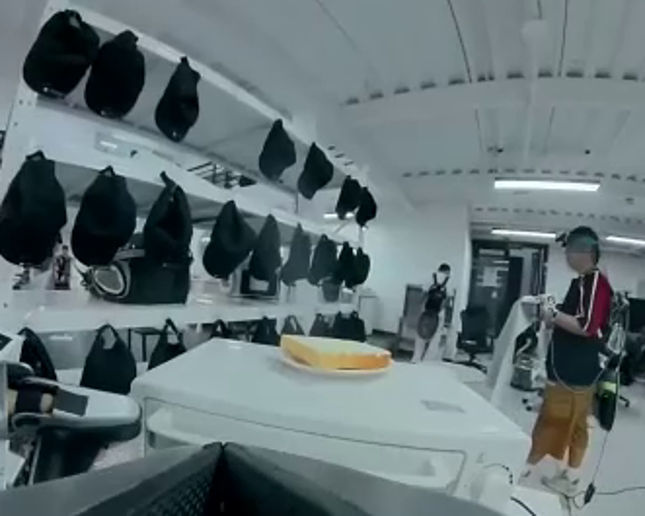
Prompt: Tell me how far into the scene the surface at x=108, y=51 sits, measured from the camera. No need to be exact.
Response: approximately 22 in

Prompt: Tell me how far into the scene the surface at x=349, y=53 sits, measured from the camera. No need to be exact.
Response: approximately 88 in

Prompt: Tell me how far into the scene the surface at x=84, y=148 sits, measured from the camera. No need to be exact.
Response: approximately 23 in

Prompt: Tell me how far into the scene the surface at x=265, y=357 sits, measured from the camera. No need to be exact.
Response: approximately 17 in

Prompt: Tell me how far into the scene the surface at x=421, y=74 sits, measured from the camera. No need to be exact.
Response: approximately 97 in

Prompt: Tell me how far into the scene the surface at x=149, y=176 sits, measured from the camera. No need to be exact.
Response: approximately 29 in

